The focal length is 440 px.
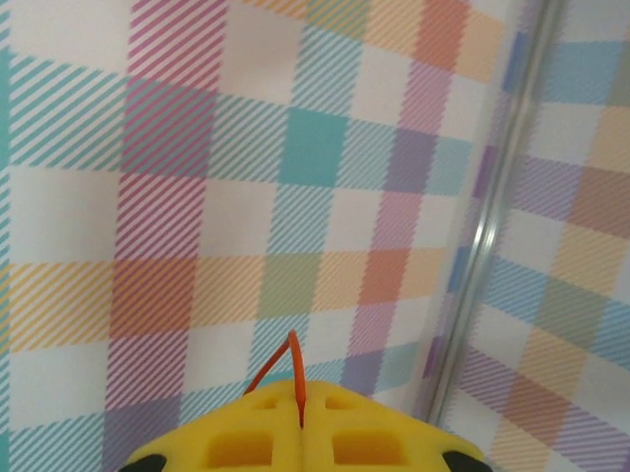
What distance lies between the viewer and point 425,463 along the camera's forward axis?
61 mm

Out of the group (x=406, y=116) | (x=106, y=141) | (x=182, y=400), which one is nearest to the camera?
(x=106, y=141)

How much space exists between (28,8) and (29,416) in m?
0.371

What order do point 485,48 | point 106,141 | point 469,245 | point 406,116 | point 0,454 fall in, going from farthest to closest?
1. point 469,245
2. point 485,48
3. point 406,116
4. point 0,454
5. point 106,141

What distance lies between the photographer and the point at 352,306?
2.156 feet

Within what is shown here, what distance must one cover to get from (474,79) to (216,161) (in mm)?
427

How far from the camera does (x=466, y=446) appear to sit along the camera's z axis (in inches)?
2.61

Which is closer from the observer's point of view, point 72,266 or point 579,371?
point 72,266

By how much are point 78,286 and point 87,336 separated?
57 mm

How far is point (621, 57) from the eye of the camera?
62.9 centimetres

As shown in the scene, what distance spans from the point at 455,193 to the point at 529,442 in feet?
1.412

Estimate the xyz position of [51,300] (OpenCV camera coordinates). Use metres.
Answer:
(-0.247, 0.061, 0.402)

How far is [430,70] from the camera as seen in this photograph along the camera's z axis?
1.988 feet

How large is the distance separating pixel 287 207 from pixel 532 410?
0.546 meters

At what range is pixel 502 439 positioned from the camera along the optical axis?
0.774 meters

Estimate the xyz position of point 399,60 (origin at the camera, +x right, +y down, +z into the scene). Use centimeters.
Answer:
(10.8, -22.5, 56.9)

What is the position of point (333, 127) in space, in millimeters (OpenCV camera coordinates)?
(22, -131, 537)

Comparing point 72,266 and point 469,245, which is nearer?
point 72,266

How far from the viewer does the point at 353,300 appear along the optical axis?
2.147 ft

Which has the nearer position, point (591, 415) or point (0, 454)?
point (0, 454)

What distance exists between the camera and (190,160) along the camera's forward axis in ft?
1.453

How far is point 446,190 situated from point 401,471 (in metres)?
0.684

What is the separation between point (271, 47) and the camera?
45.8 centimetres
